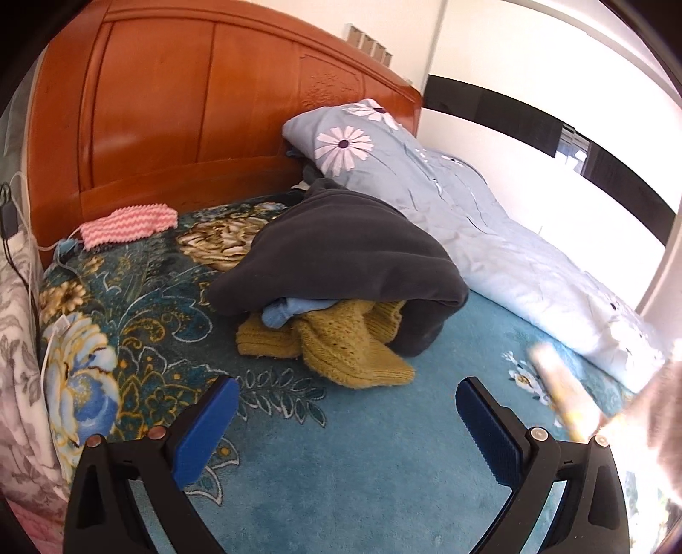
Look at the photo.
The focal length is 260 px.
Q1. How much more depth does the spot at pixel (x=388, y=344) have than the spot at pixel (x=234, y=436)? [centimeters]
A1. 12.6

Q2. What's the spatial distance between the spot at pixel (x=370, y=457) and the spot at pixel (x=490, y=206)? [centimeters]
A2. 123.3

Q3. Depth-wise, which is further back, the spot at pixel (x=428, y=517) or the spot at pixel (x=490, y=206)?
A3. spot at pixel (x=490, y=206)

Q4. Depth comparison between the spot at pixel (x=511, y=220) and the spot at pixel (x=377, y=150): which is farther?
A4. spot at pixel (x=511, y=220)

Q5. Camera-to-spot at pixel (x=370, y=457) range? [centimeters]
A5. 20.7

